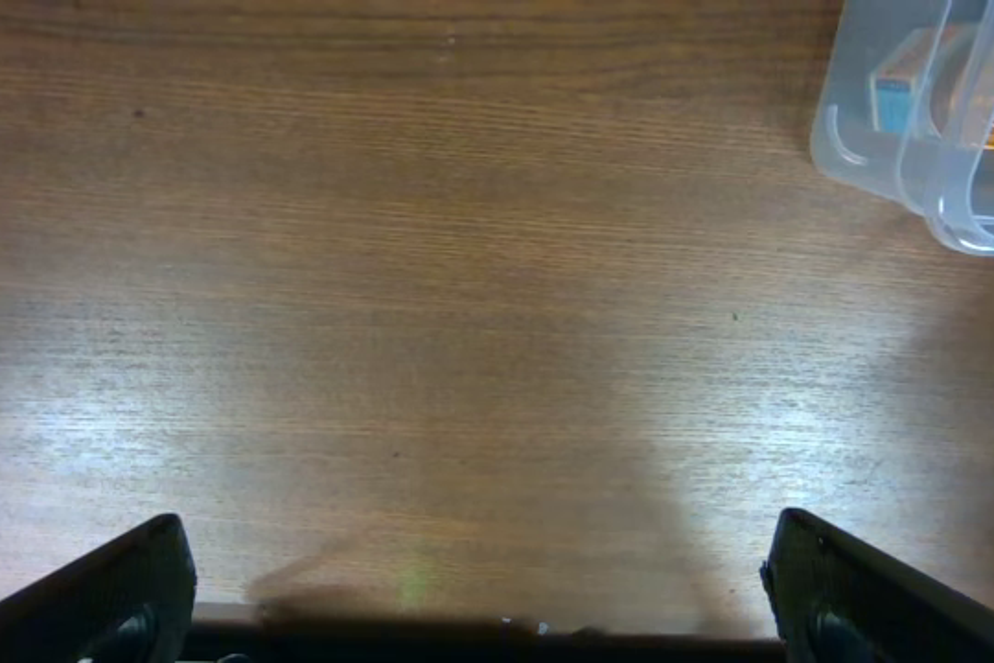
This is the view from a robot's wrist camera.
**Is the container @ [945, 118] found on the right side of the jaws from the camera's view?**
yes

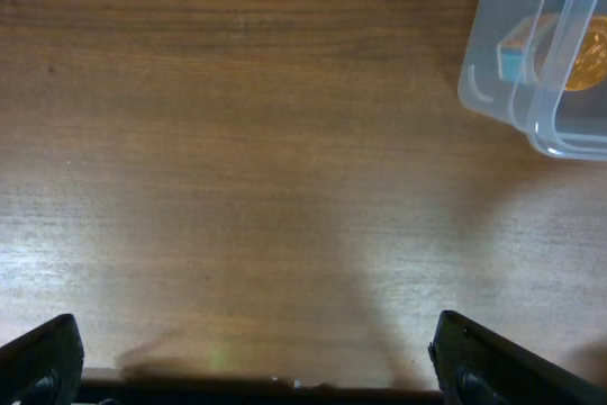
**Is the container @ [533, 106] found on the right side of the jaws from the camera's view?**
yes

